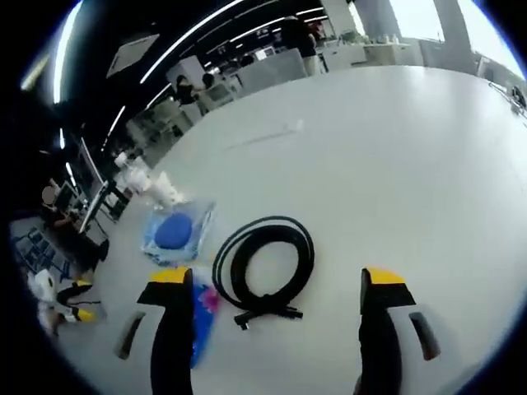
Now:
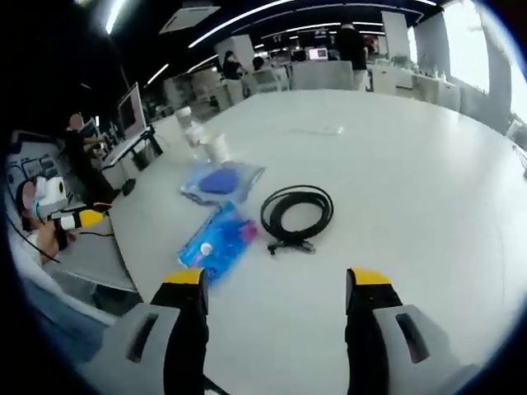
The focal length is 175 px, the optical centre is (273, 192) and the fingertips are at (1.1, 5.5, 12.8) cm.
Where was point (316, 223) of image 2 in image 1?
[294, 275]
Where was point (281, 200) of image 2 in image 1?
[240, 247]
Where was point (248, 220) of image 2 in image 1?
[206, 286]
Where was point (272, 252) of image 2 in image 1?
[243, 327]
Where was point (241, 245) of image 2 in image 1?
[208, 319]
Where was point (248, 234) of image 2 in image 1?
[210, 305]
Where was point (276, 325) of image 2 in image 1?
out of view
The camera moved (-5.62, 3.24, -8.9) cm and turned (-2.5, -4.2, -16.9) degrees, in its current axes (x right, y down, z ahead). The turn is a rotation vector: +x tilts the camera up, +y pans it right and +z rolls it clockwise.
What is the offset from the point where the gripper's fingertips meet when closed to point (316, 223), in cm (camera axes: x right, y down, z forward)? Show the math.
Match in image 1: (294, 275)
Lens distortion: too large to triangulate
Depth ≈ 23.7 cm
Right of the camera ≈ 6.0 cm
Down from the camera ≈ 4.4 cm
Offset = (right, down, depth) - fingertips = (6.0, 4.4, 23.7) - (1.1, 5.5, 12.8) = (4.9, -1.1, 10.9) cm
Between the fingers? no
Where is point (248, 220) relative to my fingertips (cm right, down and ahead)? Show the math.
Match in image 1: (206, 286)
Lens distortion: too large to triangulate
Depth ≈ 26.9 cm
Right of the camera ≈ -3.9 cm
Down from the camera ≈ 4.5 cm
Offset = (right, down, depth) - fingertips = (-3.9, 4.5, 26.9) - (1.1, 5.5, 12.8) = (-5.0, -1.0, 14.1) cm
Between the fingers? no
